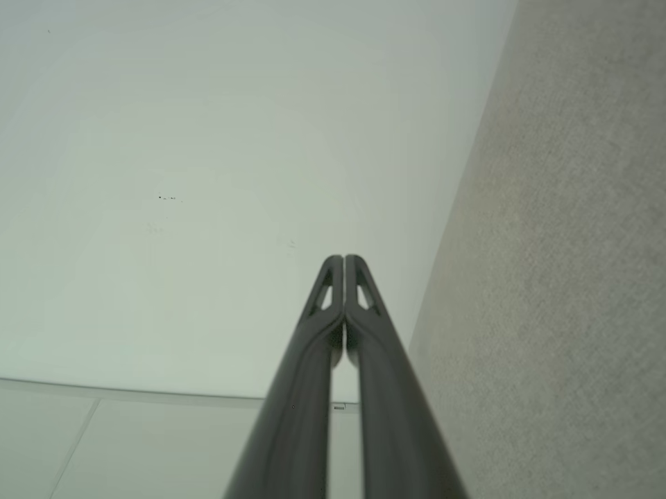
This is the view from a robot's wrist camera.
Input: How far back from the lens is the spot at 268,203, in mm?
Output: approximately 628mm
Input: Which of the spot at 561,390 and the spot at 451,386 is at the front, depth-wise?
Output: the spot at 561,390
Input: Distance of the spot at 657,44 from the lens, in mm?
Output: approximately 144mm
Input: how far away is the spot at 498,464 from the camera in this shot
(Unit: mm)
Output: approximately 256mm
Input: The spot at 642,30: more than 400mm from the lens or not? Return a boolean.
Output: false
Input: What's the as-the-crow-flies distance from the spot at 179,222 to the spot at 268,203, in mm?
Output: approximately 172mm
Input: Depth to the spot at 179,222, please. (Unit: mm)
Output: approximately 635mm
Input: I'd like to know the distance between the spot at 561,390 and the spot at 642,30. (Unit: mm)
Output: approximately 196mm
